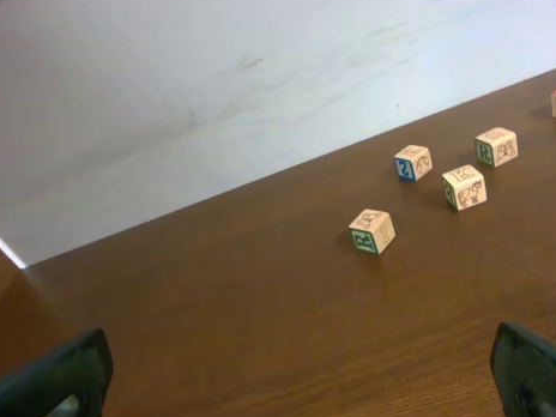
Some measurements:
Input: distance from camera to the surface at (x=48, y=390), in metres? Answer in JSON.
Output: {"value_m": 0.076}
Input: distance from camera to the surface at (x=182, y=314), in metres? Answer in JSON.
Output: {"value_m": 0.421}
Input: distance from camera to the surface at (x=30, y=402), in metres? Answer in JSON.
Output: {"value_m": 0.071}
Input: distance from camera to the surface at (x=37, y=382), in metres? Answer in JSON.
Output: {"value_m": 0.073}
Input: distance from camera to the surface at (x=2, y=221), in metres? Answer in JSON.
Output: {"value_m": 0.676}
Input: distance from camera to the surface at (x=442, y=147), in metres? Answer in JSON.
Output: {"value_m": 0.495}
